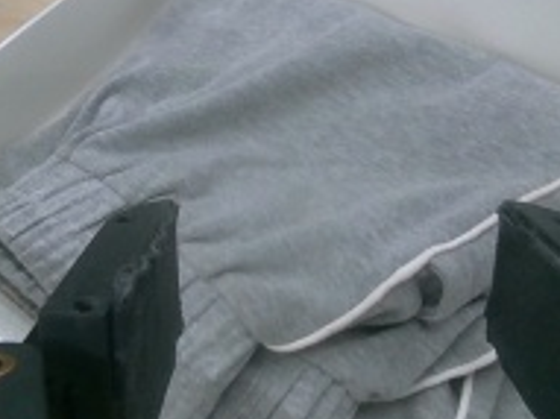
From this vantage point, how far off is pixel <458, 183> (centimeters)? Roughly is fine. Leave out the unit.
22
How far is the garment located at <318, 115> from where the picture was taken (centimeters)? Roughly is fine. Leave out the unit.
26
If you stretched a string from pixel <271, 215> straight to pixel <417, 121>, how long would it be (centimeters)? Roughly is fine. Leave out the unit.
7
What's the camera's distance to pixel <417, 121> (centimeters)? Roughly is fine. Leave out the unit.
24
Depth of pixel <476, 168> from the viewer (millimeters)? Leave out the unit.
220
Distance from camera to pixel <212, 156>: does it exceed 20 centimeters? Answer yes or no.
yes
